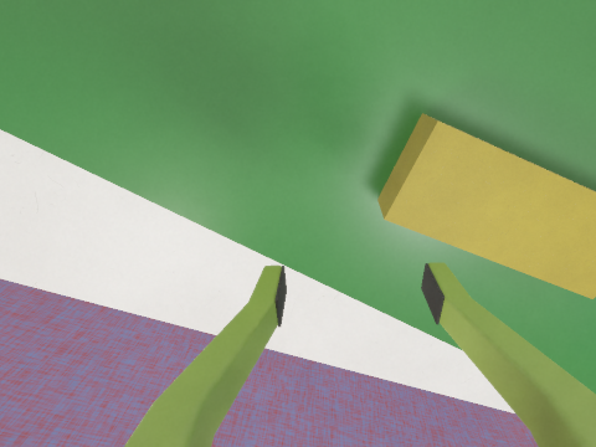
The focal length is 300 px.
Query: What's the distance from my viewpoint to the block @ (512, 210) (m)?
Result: 0.154 metres
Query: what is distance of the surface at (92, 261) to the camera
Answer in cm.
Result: 24.4 centimetres
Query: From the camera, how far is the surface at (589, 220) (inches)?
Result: 6.0 inches
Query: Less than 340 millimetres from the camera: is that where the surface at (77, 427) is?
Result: nope
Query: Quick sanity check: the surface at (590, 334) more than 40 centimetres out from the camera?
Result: nope
